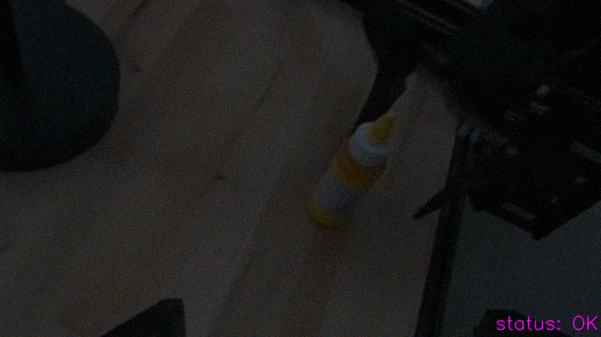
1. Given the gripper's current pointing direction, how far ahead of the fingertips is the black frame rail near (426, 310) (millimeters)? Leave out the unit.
279
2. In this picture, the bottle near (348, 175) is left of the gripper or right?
right
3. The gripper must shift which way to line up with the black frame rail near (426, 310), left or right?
right
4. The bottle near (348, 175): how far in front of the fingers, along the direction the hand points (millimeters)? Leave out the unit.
272
